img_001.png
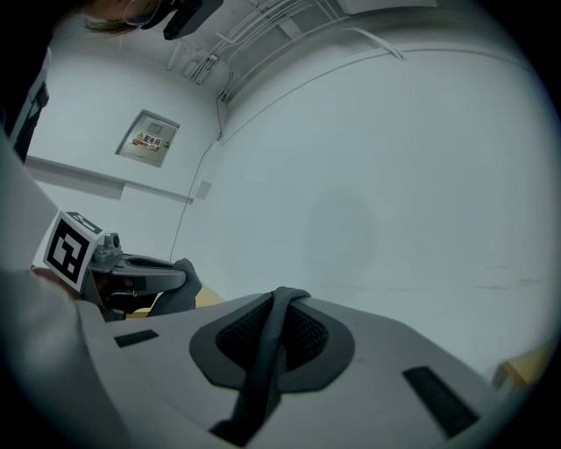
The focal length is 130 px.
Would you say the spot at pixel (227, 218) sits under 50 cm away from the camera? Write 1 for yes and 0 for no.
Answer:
0
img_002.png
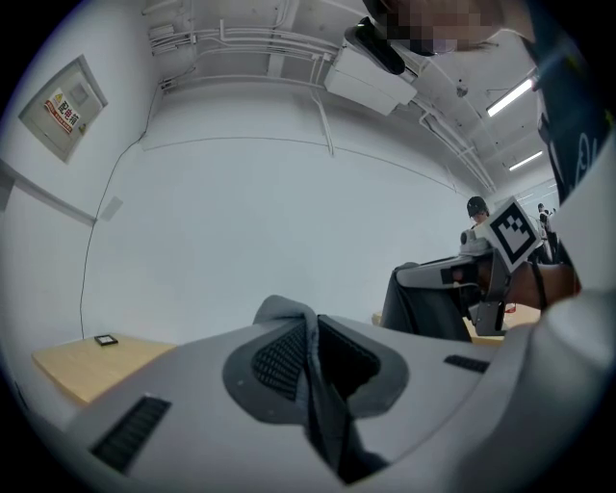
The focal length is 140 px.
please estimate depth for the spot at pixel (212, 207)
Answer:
78.0 cm.
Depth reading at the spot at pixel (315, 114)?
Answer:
119.1 cm.
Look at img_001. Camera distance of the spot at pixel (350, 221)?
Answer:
38.3 cm.
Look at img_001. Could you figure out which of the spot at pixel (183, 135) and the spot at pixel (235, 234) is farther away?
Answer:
The spot at pixel (183, 135).
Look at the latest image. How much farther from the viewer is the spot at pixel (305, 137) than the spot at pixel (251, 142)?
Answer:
14.8 cm.
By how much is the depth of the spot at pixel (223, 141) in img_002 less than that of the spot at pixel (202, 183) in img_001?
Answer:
24.4 cm.
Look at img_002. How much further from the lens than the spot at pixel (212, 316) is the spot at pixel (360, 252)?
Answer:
33.1 cm.
